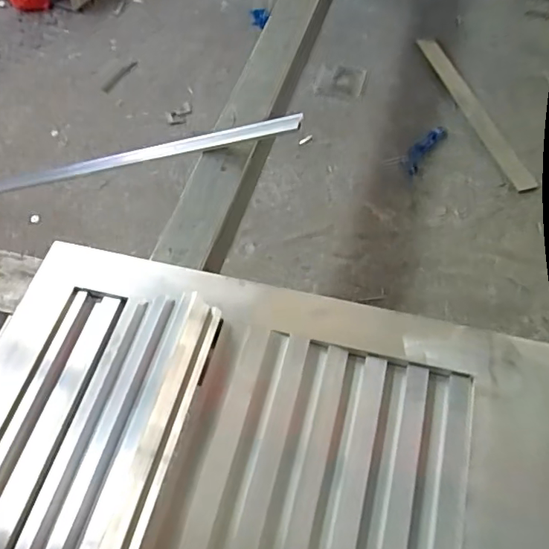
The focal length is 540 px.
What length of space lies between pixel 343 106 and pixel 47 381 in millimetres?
1125

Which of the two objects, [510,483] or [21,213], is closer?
[510,483]

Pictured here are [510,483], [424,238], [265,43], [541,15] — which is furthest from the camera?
[541,15]

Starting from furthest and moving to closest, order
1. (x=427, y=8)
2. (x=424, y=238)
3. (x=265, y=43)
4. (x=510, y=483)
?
(x=427, y=8), (x=424, y=238), (x=265, y=43), (x=510, y=483)

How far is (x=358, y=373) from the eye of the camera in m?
0.533

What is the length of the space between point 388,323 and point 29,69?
1.513 m

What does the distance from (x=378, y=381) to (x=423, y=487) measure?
0.104 meters

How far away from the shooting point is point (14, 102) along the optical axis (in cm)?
149.8

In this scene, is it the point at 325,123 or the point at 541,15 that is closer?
the point at 325,123

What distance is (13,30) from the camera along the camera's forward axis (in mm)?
1704

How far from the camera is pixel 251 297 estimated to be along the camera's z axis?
1.845 ft

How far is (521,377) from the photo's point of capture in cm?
50.6

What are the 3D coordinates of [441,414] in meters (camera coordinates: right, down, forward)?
(0.154, 0.129, 0.498)

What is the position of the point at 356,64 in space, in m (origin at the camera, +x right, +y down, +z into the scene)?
(0.236, -0.602, 1.544)

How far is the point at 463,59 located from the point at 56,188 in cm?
124.2

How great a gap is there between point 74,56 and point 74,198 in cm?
57.8

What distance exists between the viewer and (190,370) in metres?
0.499

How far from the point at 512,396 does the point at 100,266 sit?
1.441 ft

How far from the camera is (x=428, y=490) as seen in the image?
46.4 cm

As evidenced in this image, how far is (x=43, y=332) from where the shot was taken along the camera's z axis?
0.579 meters

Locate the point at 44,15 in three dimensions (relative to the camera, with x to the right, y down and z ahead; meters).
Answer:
(-0.737, -0.827, 1.715)

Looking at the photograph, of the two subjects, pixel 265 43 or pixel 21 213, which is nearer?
pixel 265 43

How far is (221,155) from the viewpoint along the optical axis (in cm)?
86.4
